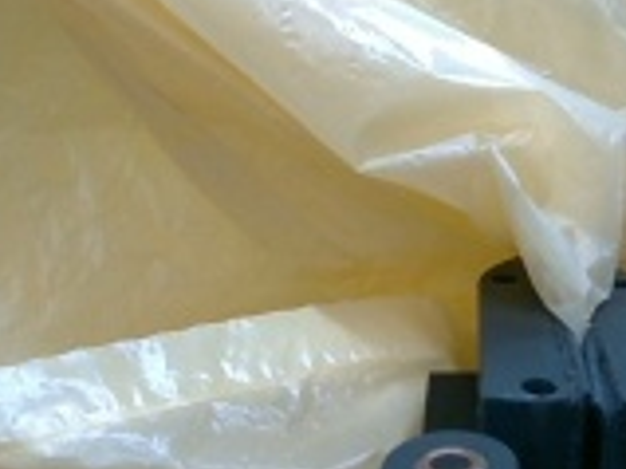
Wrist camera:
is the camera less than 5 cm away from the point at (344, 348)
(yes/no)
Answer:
No.
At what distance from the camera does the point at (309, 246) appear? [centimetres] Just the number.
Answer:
13.1
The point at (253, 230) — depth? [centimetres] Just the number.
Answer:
13.3
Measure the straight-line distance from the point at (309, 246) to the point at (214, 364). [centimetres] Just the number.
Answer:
2.9
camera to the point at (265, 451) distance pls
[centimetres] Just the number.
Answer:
10.1
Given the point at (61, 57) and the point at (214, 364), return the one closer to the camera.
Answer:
point at (214, 364)
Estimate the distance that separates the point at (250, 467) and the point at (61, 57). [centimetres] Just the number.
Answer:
7.0
